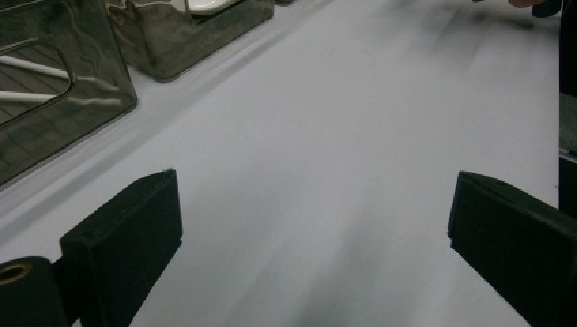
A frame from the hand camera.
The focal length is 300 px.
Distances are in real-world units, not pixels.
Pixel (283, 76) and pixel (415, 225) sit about 0.149 meters from each other.
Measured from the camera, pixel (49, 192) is 0.159 meters away.
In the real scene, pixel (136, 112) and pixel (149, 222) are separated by 0.151 meters, point to point.
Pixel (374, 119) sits 0.216 meters from the camera.
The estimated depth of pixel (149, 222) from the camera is 0.077 meters.
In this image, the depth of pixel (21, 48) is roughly 0.137 meters.
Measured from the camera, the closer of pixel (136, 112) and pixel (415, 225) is pixel (415, 225).
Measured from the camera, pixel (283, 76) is 0.240 meters away.
